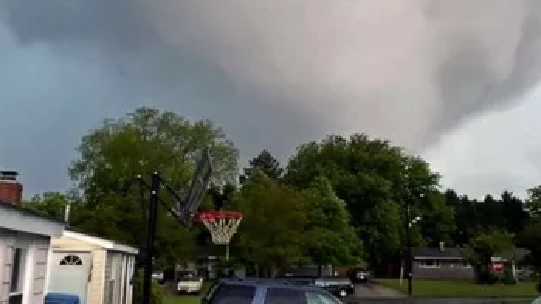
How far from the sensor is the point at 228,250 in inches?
1764

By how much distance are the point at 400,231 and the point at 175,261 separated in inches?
1428

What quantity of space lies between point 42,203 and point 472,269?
183 ft

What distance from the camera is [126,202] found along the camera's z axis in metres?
40.0

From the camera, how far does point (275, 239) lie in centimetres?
4371

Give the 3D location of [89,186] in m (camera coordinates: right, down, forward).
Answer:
(-19.35, 3.75, 61.08)

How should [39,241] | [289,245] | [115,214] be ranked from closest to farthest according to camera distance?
1. [39,241]
2. [115,214]
3. [289,245]

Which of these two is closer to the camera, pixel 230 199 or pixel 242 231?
pixel 242 231

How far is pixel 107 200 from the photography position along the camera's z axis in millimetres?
42573

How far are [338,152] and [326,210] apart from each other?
719 inches

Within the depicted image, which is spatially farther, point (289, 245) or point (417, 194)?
point (417, 194)

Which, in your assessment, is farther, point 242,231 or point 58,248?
point 242,231

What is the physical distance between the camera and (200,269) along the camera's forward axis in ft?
211

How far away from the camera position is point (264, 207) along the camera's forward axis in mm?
44633

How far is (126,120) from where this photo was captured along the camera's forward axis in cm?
6419

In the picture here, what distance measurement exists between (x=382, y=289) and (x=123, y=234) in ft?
94.4

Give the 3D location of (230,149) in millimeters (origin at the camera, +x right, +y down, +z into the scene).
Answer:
(-4716, -245, 66951)

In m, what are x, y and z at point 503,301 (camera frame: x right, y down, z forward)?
(16.71, 10.77, 41.70)

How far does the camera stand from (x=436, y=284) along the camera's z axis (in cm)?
6347

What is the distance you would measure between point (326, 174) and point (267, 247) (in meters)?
28.3

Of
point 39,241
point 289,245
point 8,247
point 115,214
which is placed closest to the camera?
point 8,247

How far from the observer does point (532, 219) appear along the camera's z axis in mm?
77530

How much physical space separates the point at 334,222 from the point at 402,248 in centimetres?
1855
